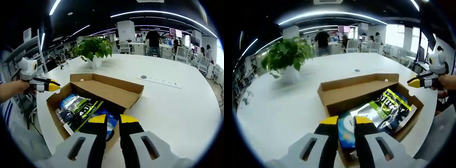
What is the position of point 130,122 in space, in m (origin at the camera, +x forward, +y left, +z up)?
(0.081, -0.022, -0.050)

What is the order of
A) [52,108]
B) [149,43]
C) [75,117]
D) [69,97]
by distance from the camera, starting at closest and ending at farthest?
[75,117] → [52,108] → [69,97] → [149,43]

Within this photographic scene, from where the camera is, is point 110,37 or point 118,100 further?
point 110,37

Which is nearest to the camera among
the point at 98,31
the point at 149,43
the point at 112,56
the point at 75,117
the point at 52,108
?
the point at 75,117

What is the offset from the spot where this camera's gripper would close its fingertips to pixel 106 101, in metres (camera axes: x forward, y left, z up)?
(0.069, 0.028, 0.003)

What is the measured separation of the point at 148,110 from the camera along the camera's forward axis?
23.2cm

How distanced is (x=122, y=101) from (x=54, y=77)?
2.997 ft

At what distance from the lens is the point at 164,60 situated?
0.661 metres

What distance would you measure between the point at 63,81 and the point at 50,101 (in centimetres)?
36.4

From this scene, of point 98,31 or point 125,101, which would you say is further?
point 98,31

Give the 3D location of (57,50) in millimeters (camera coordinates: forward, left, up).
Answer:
(4662, 4709, 2788)

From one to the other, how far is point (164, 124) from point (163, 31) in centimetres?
649.4

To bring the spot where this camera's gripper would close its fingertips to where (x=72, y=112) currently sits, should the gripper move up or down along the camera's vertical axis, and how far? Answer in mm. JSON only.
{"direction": "down", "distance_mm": 38}

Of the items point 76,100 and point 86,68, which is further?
point 86,68

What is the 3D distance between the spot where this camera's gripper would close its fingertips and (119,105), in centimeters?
4.4

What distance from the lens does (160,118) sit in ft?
0.623

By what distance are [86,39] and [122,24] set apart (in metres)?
5.617

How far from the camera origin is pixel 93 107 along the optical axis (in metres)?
0.195

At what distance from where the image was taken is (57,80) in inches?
23.63

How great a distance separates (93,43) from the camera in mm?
526

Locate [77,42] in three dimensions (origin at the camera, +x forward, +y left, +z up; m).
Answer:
(5.397, 3.168, 3.666)

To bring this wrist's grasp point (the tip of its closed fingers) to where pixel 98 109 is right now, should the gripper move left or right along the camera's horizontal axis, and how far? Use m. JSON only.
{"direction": "left", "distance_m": 0.050}

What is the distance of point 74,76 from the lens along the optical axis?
331 mm

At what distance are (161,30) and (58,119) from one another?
669.3 centimetres

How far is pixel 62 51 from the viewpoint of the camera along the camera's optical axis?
16.318ft

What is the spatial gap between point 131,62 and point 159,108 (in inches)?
20.59

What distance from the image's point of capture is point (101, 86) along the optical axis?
1.079ft
